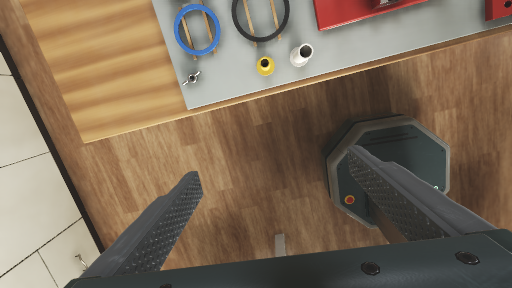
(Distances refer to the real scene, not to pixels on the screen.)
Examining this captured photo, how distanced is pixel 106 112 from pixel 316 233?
139.0cm

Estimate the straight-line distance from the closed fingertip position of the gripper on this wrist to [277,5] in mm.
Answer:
391

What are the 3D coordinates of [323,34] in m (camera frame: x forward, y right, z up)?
(0.471, 0.134, 0.217)

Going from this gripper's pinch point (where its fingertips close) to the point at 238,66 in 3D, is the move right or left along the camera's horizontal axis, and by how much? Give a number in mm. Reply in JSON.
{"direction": "left", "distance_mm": 51}

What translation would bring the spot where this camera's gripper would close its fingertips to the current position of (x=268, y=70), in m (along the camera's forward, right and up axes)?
(0.284, 0.012, 0.176)

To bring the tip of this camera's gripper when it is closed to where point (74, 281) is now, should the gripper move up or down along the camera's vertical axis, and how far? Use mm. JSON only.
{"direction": "down", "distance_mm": 31}

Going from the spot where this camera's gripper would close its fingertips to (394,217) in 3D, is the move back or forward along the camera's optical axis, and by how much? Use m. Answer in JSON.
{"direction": "back", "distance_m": 0.079}

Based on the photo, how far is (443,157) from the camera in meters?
1.096

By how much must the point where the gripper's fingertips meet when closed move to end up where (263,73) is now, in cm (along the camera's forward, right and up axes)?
(28.6, 0.2, 17.0)

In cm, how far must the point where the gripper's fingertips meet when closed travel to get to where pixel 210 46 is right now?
36.4

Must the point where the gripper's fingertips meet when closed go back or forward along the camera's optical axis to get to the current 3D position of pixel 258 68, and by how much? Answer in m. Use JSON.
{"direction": "forward", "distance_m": 0.284}

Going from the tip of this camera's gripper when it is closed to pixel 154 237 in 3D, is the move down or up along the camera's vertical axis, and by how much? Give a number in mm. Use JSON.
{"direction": "down", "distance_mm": 27}

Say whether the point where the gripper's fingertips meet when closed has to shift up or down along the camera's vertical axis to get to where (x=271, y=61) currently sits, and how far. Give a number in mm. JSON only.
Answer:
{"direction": "up", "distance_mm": 193}

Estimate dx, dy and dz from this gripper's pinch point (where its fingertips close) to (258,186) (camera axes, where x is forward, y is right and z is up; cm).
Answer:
(126.3, 0.2, -23.9)

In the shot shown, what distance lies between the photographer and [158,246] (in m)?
0.132

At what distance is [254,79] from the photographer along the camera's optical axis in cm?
50.1

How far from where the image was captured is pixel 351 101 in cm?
130.7

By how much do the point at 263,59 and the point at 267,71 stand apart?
79 millimetres

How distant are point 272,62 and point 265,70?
27 millimetres

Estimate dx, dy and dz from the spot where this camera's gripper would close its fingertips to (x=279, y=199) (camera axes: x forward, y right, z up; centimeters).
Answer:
(127.8, 13.3, -32.3)
